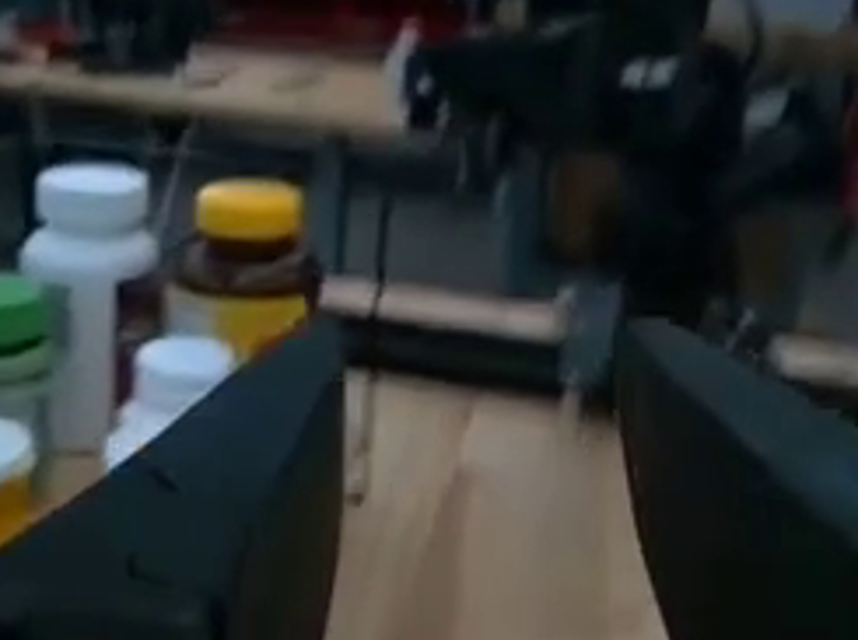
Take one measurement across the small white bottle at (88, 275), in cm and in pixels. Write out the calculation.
Real size ~ 13.6 cm
Opposite edges: (81, 164), (100, 447)
Size in the image = sqrt((100 - 81)**2 + (447 - 164)**2) = 284 px
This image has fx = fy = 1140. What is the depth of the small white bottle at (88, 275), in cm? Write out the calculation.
Distance from the camera = focal length * real size / size in the image = 1140 * 13.6 / 284 = 54.6 cm
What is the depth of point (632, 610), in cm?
53.2
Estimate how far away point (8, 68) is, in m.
2.460
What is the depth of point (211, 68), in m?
2.691
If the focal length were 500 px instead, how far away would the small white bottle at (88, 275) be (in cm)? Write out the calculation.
Distance from the camera = focal length * real size / size in the image = 500 * 13.6 / 284 = 23.9 cm
